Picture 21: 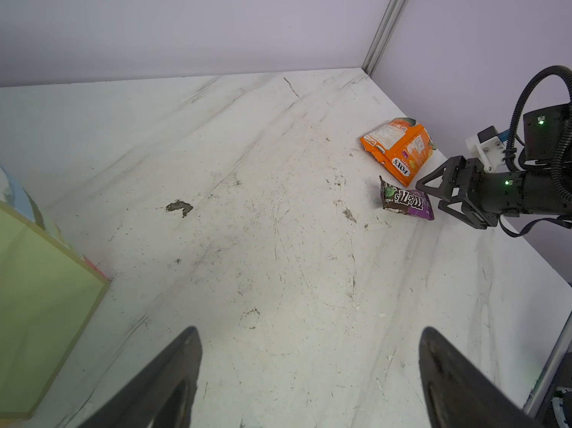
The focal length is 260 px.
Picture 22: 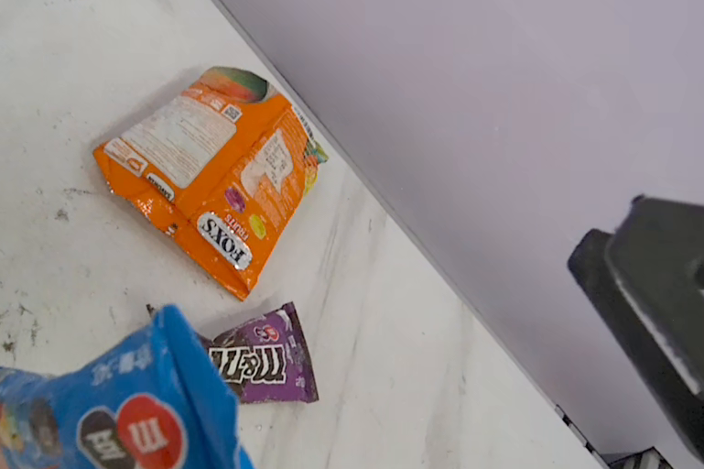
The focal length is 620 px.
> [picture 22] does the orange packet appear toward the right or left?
Left.
